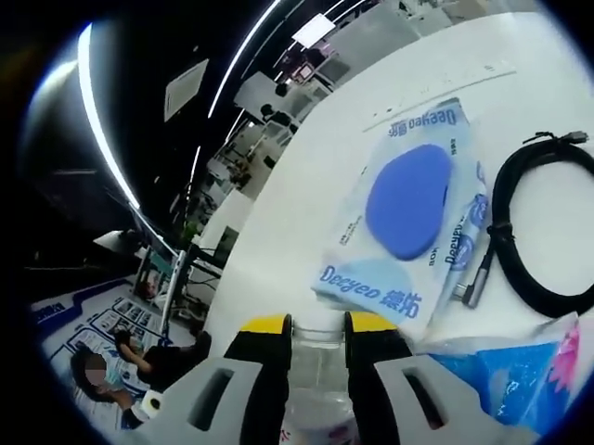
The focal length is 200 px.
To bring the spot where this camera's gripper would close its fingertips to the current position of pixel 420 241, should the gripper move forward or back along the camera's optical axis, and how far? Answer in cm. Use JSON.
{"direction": "forward", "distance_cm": 2.6}

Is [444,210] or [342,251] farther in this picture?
[342,251]

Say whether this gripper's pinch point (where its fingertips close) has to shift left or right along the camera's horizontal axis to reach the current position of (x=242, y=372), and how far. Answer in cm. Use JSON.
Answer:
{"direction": "left", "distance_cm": 3.8}

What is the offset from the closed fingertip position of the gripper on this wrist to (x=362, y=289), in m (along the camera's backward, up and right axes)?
(-0.044, -0.004, 0.031)

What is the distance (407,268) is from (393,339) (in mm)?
89

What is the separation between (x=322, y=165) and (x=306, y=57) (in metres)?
2.395

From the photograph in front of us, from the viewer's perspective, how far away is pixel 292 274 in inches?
12.16

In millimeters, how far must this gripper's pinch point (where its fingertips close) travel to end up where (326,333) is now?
24

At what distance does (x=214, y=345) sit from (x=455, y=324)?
1.802 ft

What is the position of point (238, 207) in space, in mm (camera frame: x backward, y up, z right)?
(-1906, 190, -795)

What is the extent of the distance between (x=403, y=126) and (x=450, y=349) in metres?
0.284

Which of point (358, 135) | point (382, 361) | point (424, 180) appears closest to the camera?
point (382, 361)

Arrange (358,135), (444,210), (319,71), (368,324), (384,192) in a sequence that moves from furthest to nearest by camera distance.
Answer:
(319,71) → (358,135) → (384,192) → (444,210) → (368,324)

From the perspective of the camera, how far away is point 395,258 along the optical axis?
0.166 metres

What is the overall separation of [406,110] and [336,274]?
0.314m

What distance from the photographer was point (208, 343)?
42.6cm

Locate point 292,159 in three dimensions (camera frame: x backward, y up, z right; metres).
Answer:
(-0.671, 0.235, -0.084)

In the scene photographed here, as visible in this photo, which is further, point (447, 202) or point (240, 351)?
point (447, 202)

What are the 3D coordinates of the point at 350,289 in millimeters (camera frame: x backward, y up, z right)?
(-181, -62, 33)

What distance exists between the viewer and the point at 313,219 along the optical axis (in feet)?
1.142

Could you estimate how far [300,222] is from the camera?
381 millimetres

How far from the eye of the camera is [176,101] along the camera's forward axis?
7.679 feet

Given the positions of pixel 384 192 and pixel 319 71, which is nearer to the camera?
pixel 384 192

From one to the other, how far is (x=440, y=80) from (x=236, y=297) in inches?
26.88

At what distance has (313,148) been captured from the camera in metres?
0.560

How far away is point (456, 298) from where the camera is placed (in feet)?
0.378

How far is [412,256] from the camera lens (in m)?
0.153
